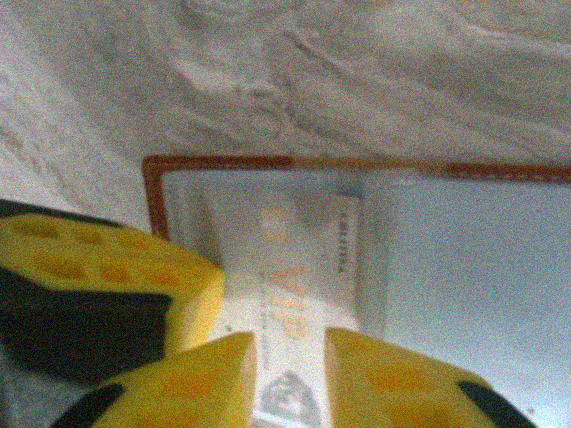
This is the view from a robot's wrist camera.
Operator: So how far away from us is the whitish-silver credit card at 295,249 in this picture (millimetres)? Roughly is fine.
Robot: 109
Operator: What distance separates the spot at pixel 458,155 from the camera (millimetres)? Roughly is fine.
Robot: 87
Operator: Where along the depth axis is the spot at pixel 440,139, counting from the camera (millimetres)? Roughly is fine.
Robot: 88
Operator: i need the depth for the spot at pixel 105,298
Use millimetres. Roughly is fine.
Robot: 73
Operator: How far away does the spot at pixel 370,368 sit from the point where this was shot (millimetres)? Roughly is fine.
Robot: 70
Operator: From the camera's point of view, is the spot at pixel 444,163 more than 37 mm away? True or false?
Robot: true
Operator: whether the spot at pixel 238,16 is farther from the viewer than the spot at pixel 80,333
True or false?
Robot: true
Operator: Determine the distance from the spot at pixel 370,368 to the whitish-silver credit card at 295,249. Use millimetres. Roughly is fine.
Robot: 46
